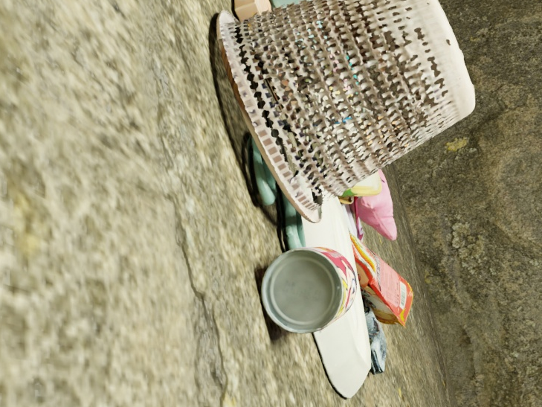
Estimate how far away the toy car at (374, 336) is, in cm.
92.8
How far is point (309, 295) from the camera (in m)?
0.54
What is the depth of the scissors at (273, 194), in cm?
67.6
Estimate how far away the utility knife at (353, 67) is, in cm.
108.4
